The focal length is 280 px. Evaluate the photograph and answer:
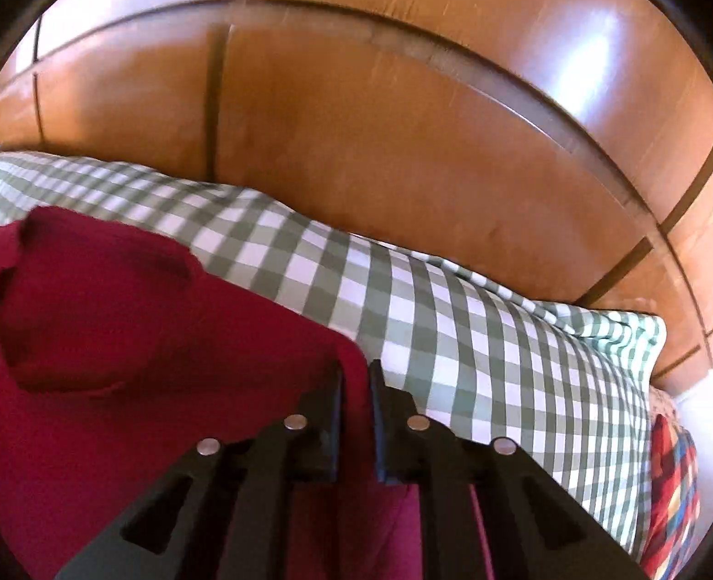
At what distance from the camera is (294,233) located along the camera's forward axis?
162 mm

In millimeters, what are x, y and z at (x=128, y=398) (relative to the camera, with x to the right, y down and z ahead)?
(-96, 44, 85)

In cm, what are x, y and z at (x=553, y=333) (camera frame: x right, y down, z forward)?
(17.3, 3.6, 20.5)

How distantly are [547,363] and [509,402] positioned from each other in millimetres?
61

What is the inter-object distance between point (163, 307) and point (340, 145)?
15.8 centimetres

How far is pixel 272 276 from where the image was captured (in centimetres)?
14.1

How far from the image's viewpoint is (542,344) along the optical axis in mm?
189

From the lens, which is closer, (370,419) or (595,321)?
(370,419)

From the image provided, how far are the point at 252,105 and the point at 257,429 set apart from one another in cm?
21.1

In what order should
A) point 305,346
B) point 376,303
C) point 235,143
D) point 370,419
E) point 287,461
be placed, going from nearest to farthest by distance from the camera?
point 287,461 < point 370,419 < point 305,346 < point 376,303 < point 235,143

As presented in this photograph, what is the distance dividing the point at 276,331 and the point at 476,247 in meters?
0.186

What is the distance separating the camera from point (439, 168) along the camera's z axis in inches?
7.39

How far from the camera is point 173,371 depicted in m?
0.098

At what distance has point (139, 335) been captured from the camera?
97mm

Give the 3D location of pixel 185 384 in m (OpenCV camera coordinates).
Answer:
(-0.072, 0.039, 0.099)

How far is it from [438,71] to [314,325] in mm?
171

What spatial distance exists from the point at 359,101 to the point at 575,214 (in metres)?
0.192

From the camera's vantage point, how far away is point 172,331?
0.105 m

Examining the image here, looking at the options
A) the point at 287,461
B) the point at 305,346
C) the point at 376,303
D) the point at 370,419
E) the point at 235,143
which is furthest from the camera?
the point at 235,143

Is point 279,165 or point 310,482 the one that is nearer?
point 310,482

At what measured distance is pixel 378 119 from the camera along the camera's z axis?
0.170 m

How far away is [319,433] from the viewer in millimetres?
72

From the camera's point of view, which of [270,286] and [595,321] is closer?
[270,286]
